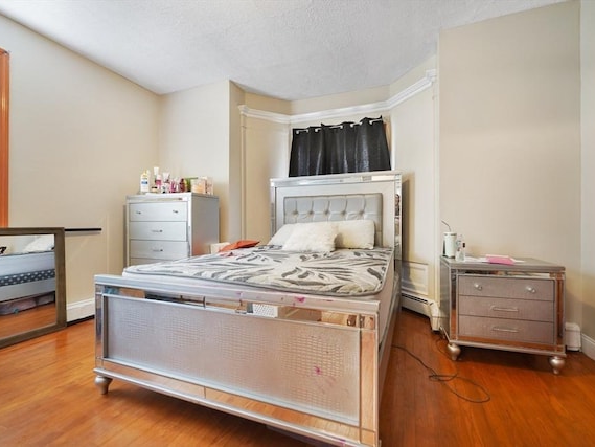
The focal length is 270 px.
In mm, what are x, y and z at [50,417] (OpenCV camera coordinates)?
(-1193, 938, 1329)

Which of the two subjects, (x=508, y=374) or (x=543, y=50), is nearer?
(x=508, y=374)

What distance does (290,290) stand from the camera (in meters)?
1.13

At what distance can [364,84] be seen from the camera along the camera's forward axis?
318 cm

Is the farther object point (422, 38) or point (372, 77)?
point (372, 77)

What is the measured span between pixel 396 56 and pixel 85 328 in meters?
3.99

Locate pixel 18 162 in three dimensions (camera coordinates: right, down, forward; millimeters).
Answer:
(-2378, -518, 2349)

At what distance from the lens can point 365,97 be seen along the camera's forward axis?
3.30 m

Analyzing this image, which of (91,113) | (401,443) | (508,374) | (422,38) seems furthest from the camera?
(91,113)

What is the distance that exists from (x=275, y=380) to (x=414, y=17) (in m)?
2.74

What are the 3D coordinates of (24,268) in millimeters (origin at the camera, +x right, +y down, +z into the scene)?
(-2335, 385, 2358)

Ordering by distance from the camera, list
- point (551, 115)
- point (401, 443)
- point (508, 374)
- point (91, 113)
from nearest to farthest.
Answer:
point (401, 443) < point (508, 374) < point (551, 115) < point (91, 113)

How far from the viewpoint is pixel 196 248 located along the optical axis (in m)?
2.83

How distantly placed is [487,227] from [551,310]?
725 millimetres

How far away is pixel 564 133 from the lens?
194 cm

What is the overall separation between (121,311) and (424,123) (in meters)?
2.98

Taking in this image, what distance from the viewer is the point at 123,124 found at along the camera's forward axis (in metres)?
3.17

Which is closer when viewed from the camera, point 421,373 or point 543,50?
point 421,373

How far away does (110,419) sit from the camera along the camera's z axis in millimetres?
1306

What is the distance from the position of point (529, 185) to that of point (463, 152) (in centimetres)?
55

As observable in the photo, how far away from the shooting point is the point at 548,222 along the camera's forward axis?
198 centimetres

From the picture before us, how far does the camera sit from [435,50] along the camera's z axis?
8.23 feet

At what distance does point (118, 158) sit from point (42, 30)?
120cm
